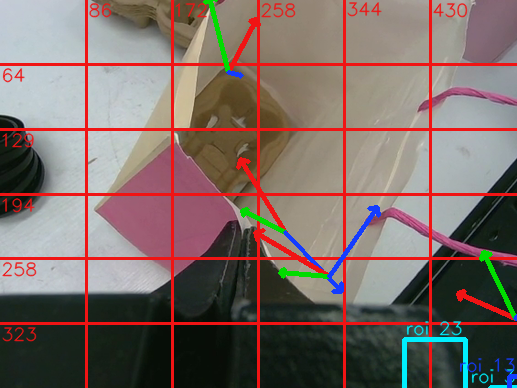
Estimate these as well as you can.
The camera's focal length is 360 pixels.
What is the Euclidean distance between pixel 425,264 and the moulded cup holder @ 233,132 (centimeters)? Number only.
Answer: 27.0
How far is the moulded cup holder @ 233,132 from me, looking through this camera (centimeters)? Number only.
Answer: 39.4
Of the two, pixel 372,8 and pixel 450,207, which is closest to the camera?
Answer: pixel 372,8
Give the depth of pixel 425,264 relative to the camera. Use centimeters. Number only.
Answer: 42.3
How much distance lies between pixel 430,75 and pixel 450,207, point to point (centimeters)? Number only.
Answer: 28.0
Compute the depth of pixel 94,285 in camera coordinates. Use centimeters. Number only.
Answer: 36.4
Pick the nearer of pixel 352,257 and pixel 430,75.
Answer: pixel 352,257
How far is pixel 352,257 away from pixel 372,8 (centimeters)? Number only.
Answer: 18.8
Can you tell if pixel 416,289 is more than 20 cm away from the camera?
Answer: yes
